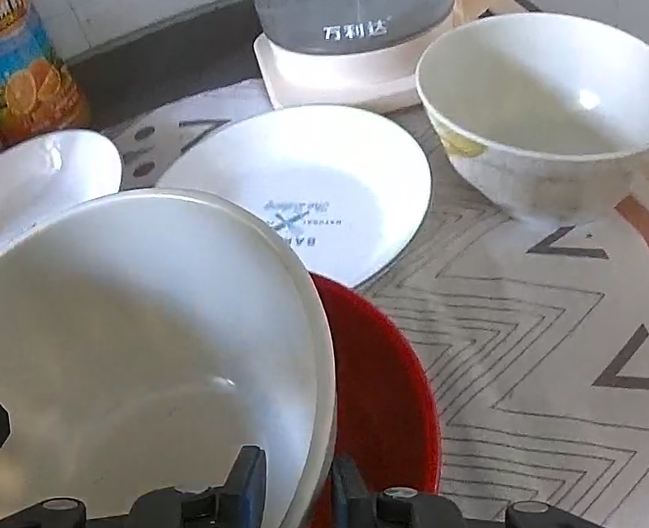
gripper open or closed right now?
It's open, with a visible gap between the fingers.
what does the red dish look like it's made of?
Probably plastic
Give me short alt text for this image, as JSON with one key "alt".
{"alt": "White bowls, a white plate and a red dish on a patterned tabletop, with a gripper at the bottom edge"}
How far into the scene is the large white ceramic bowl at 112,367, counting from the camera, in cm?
19.6
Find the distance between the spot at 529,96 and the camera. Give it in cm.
36.0
